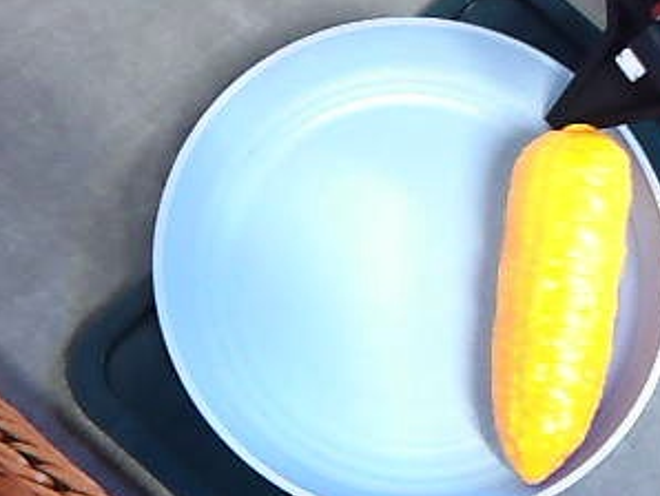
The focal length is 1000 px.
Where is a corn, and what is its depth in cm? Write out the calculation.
Location: (572, 180)
Endpoints: (532, 484), (580, 124)
Span in the image = sqrt((580 - 532)**2 + (484 - 124)**2) = 363 px
Actual span ~ 14.5 cm
Depth = focal length * actual span / span in the image = 1000 * 14.5 / 363 = 39.9 cm
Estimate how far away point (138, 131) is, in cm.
41.8
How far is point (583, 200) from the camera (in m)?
0.385
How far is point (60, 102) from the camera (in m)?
0.416
